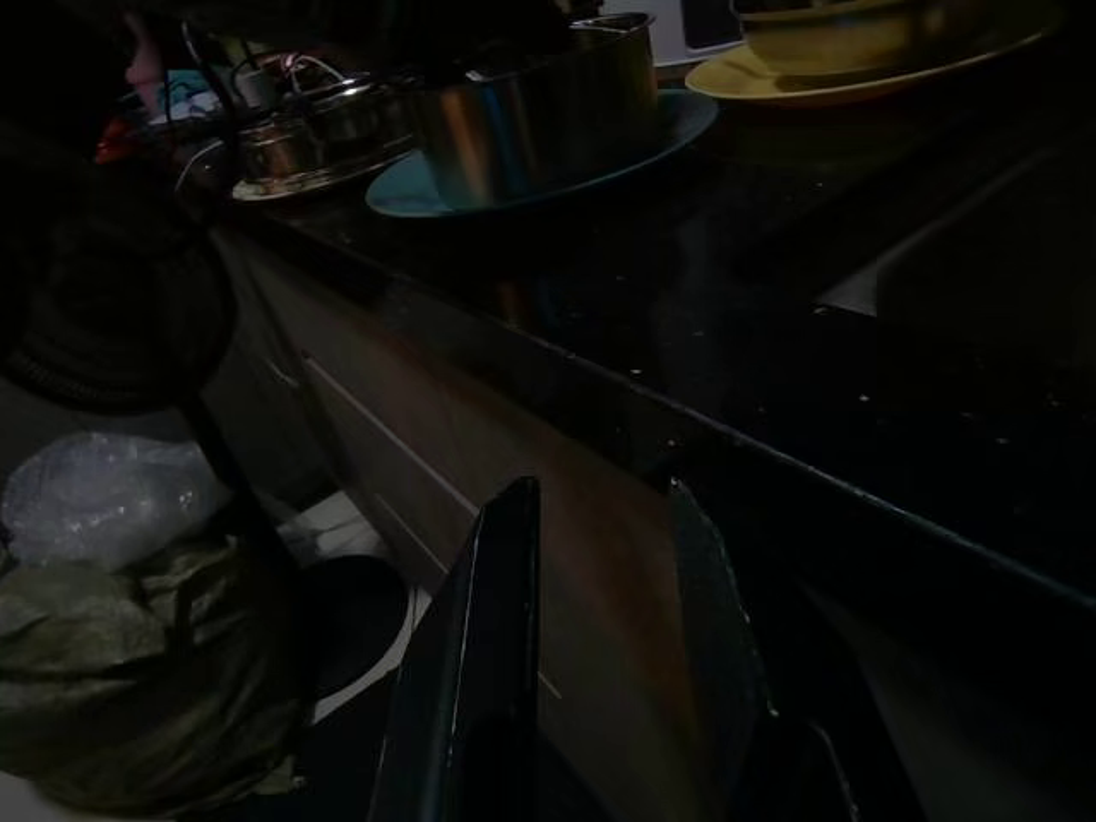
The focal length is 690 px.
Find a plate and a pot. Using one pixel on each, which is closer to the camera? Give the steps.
Plate: at (405, 192), depth ≈ 44.0 cm
Pot: at (579, 101), depth ≈ 34.8 cm
Depths: 34.8 < 44.0
Answer: pot
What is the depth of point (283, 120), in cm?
53.0
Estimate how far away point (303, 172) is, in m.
0.54
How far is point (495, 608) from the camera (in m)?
0.08
